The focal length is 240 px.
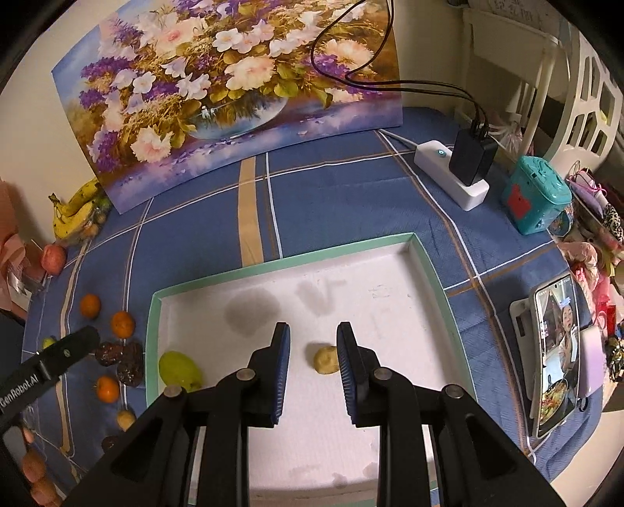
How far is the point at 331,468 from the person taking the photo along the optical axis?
0.150m

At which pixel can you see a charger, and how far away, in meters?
(472, 156), 0.203 meters

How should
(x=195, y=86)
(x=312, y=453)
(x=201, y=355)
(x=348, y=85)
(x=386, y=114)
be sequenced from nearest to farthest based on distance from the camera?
(x=312, y=453) → (x=201, y=355) → (x=195, y=86) → (x=348, y=85) → (x=386, y=114)

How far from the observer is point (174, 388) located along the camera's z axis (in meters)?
0.065

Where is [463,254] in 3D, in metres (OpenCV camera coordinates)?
(0.167, -0.015, 0.224)

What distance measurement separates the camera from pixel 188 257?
0.276 m

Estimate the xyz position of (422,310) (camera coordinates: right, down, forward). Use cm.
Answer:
(10.5, 4.0, 20.6)

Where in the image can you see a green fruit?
(179,369)

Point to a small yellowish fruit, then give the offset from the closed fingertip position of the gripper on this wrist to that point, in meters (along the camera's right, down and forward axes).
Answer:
(326, 359), offset (0.011, 0.036, 0.050)

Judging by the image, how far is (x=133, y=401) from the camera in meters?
0.195

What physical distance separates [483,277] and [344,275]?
15.5 centimetres

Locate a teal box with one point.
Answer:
(536, 195)

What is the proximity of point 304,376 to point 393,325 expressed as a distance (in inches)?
3.61

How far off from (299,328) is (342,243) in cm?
9.9

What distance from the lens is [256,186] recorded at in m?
0.317

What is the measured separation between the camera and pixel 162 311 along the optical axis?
0.233 metres

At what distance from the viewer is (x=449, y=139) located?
33.3 centimetres

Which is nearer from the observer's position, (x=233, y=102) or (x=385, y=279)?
(x=385, y=279)

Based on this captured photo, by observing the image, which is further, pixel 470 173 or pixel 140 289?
pixel 140 289

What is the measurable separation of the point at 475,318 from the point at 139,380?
369 millimetres

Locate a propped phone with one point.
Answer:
[554,359]

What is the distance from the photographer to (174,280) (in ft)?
0.866
